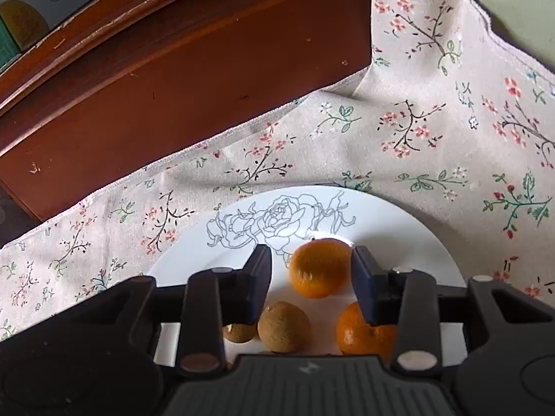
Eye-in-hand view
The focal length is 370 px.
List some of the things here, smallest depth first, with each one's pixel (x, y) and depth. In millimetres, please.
- brown round fruit: [283, 326], 162 mm
- brown round fruit: [234, 333], 171 mm
- white plate: [282, 219], 230 mm

